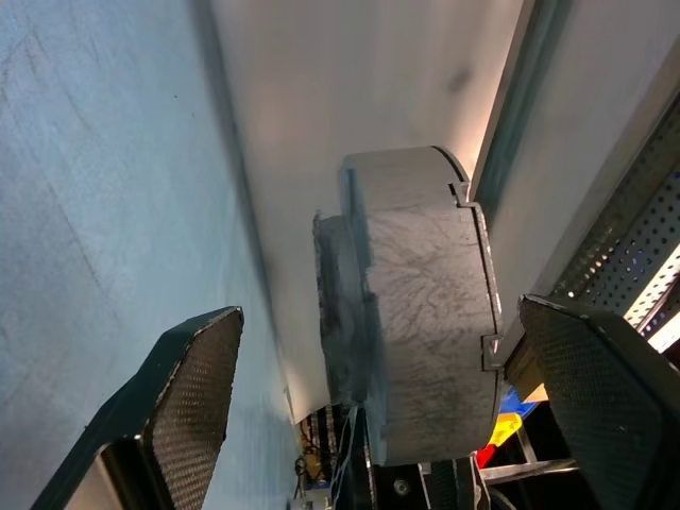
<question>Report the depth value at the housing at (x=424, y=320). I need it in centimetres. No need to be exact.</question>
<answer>Estimated at 9 centimetres.</answer>
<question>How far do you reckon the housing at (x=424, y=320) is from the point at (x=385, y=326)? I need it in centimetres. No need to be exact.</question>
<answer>That's roughly 1 centimetre.</answer>
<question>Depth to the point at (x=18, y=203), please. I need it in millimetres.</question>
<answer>About 148 millimetres from the camera.</answer>
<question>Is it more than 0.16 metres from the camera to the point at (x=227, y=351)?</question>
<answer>No</answer>
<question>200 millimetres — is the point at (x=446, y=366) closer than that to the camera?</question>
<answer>Yes</answer>
